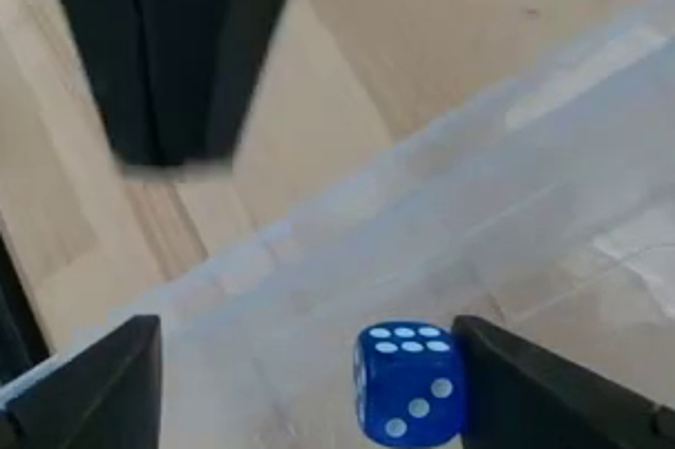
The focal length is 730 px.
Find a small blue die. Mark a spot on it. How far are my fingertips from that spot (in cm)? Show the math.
Where the fingertips would meet: at (318, 348), depth ≈ 10.9 cm
Small blue die: at (410, 383), depth ≈ 10.1 cm
Forward = object depth − fingertip depth = 10.1 − 10.9 = -0.8 cm
Right of the fingertips ≈ 1.2 cm
Down from the fingertips ≈ 0.4 cm
Distance = √(forward² + right² + down²) = √((-0.8)² + 1.2² + 0.4²) = 1.5 cm
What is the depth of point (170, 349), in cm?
32.2
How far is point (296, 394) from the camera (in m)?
0.298
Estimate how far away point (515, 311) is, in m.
0.270
